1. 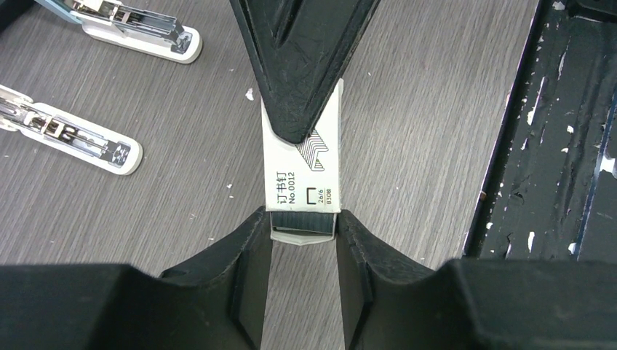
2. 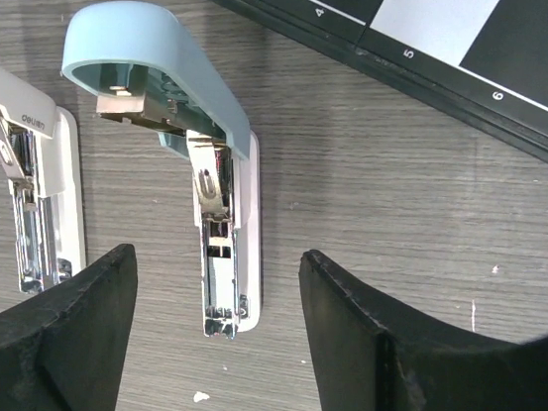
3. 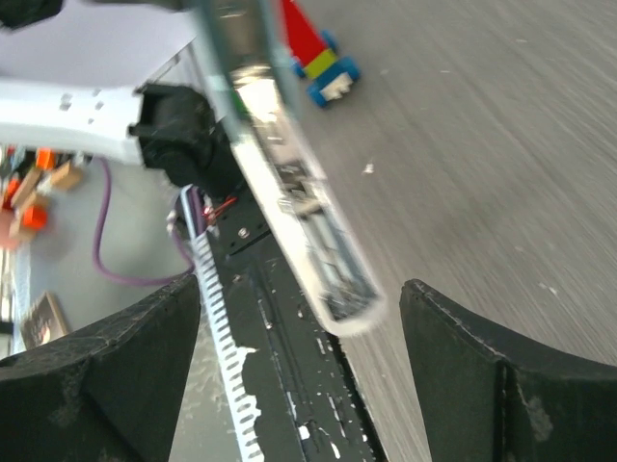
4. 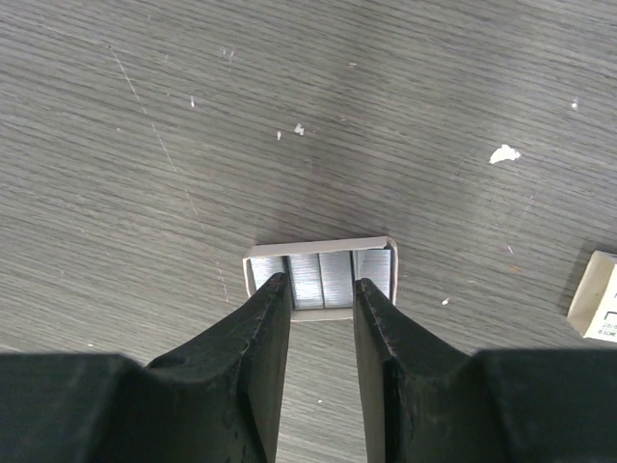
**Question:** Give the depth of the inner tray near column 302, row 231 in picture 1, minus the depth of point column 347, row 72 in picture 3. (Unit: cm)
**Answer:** -33.2 cm.

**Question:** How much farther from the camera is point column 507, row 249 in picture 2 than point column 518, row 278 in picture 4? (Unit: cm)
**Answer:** 3.7 cm.

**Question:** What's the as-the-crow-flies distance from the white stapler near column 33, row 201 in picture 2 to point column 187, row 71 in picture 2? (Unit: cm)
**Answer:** 14.3 cm.

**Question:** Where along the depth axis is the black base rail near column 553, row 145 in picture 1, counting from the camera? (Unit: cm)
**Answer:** 23.0 cm.

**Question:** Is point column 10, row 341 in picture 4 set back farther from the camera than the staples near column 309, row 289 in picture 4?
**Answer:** Yes.

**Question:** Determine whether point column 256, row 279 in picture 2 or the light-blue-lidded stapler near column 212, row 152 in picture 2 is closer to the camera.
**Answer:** The light-blue-lidded stapler near column 212, row 152 in picture 2.

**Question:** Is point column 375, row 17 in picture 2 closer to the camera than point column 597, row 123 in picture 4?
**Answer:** No.

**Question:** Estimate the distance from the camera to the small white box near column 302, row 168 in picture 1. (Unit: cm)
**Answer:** 12.8 cm.

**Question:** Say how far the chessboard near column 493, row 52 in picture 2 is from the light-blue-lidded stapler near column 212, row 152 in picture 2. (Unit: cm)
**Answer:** 10.8 cm.

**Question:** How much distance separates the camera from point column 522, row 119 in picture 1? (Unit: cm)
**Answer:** 23.5 cm.

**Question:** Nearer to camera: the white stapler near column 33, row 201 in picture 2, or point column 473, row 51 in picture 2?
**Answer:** Point column 473, row 51 in picture 2.

